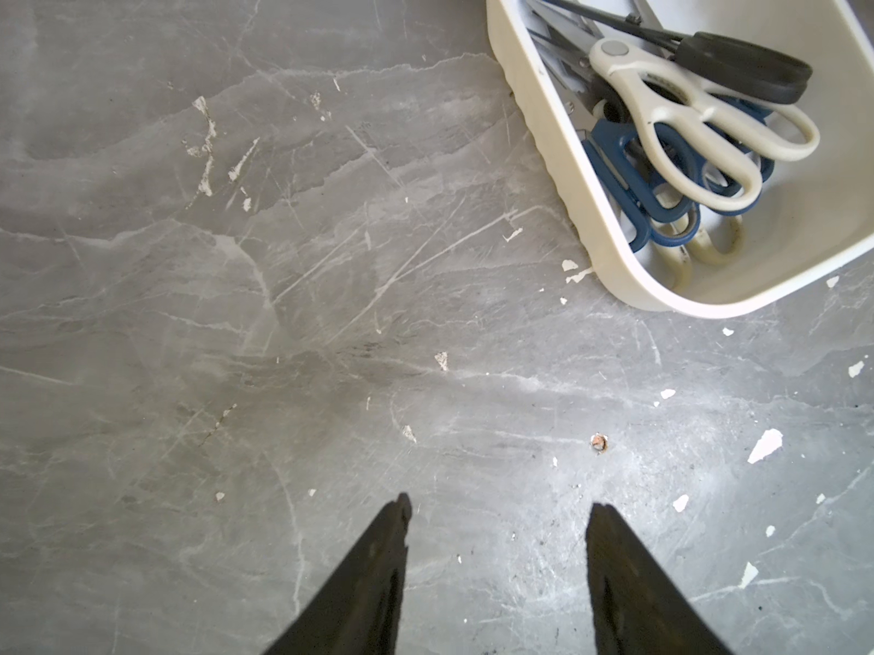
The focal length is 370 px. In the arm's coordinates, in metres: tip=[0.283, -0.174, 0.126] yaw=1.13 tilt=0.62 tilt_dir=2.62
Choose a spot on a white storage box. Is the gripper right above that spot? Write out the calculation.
White storage box: pixel (837, 198)
Where the gripper would land: (480, 443)
Error right in the picture: about 0.191 m
Error up in the picture: about 0.122 m
Picture right, in the arm's axes = (cos(yaw), sin(yaw)) = (cos(1.13), sin(1.13)) = (0.427, 0.904)
Picture up, in the arm's axes = (-sin(yaw), cos(yaw)) = (-0.904, 0.427)
Move = error right * picture right + error up * picture up = 0.191 * (0.427, 0.904) + 0.122 * (-0.904, 0.427) = (-0.029, 0.225) m
Goal = tip + move = (0.283, -0.174) + (-0.029, 0.225) = (0.254, 0.051) m
Length of the move = sqrt((-0.029)^2 + 0.225^2) = 0.227 m
Lined up (within 0.02 m)? 0.227 >= 0.02, so no
